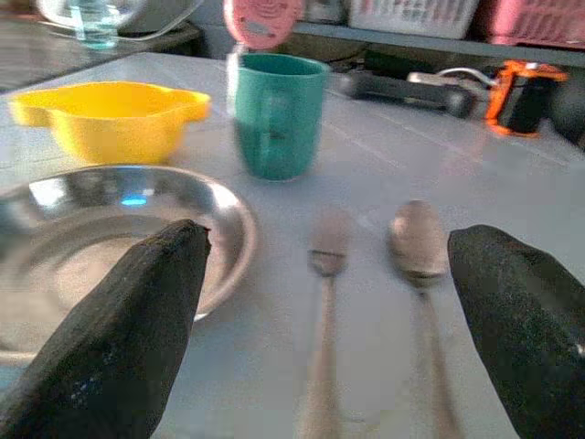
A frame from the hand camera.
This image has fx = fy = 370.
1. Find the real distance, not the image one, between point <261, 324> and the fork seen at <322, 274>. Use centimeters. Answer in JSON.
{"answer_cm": 5.3}
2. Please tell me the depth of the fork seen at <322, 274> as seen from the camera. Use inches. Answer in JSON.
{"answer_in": 8.9}
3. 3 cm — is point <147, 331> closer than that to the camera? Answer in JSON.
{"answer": false}
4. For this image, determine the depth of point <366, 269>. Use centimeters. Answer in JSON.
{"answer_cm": 23.6}
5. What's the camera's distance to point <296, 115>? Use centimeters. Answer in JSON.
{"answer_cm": 27.8}
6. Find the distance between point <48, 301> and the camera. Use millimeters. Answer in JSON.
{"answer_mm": 189}
